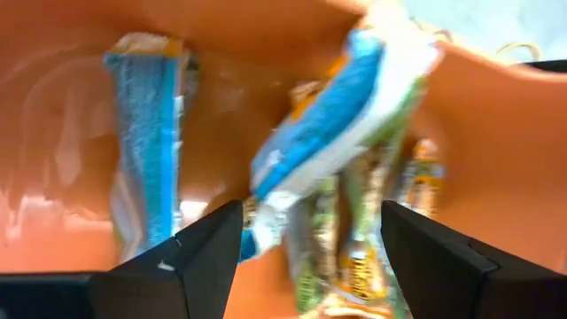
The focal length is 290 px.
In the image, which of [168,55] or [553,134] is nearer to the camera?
[168,55]

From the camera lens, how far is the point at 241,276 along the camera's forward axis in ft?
0.57

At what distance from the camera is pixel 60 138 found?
0.12m

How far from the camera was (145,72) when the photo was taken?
0.10 meters

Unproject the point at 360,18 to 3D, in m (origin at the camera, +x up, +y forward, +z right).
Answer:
(0.044, 0.087, 0.023)

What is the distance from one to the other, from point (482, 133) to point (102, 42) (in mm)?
202

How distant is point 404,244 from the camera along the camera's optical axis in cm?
8.7

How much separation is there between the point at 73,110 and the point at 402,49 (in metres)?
0.13

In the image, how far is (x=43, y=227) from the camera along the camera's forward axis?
5.09 inches

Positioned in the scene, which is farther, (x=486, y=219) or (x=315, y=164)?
(x=486, y=219)

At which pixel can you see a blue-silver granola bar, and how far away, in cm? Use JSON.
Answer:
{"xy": [328, 133], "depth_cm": 9.5}

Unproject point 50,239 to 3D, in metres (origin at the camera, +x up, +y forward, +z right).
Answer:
(-0.036, 0.131, -0.109)

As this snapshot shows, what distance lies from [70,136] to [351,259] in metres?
0.15

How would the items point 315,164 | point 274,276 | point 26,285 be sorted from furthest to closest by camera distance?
1. point 274,276
2. point 315,164
3. point 26,285

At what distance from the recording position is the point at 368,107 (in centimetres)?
8.8

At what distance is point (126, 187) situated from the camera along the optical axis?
0.12 m

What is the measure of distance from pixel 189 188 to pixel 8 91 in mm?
81

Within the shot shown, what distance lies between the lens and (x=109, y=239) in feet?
0.45
